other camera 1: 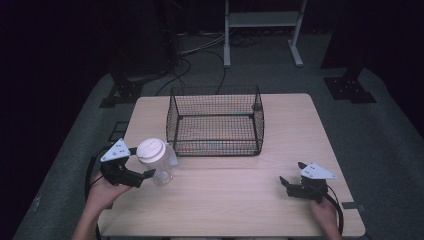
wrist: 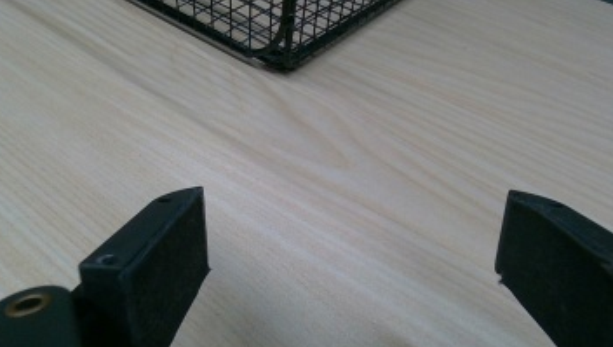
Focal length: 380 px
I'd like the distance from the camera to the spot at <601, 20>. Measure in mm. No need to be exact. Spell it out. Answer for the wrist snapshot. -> Three hundred twenty-one millimetres.
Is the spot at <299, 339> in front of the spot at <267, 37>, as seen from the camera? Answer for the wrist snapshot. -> Yes.
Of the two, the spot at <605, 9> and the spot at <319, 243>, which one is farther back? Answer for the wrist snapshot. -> The spot at <605, 9>.
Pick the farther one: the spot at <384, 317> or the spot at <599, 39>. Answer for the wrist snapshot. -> The spot at <599, 39>.
